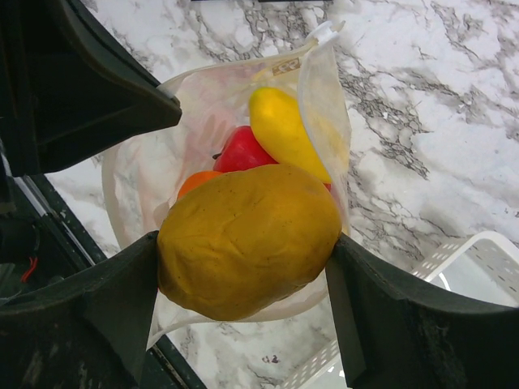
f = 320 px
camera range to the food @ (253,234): 11.1 cm
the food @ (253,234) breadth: 5.5 cm
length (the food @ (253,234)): 7.7 cm
